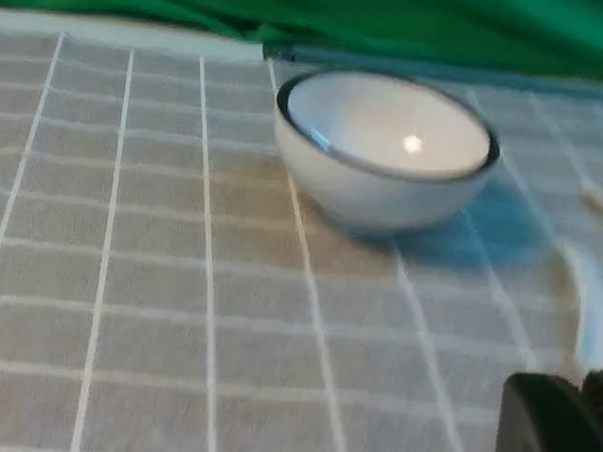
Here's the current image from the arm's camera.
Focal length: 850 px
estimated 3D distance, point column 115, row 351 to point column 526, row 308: 20.1 centimetres.
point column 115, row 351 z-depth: 33.7 centimetres.
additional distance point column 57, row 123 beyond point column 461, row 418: 12.7 centimetres.
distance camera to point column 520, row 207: 50.3 centimetres.
